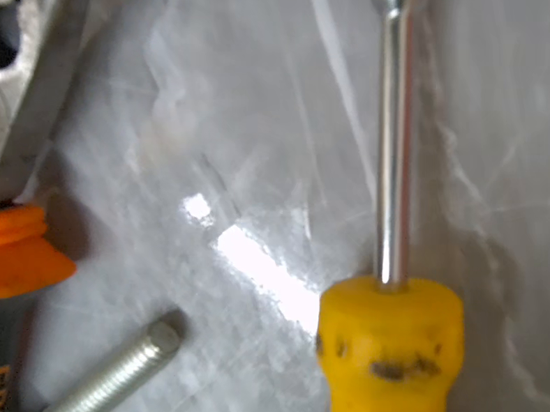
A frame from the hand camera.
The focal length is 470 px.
### Please estimate how far the spot at pixel (467,137) lies from the spot at pixel (163,183).
(A) 3.8 cm (B) 6.5 cm (C) 2.2 cm (D) 1.3 cm
(B)

### Tell me the distance between the spot at pixel (186,194) and the spot at pixel (95,107).
(A) 6.0 cm (B) 8.9 cm (C) 4.0 cm (D) 2.7 cm
(D)

### distance from camera to the spot at pixel (2,119)?
(A) 10.0 cm (B) 18.4 cm
(A)

### Tell me whether the spot at pixel (163,183) is closer to the camera than the spot at pixel (467,137).
(A) No (B) Yes
(A)

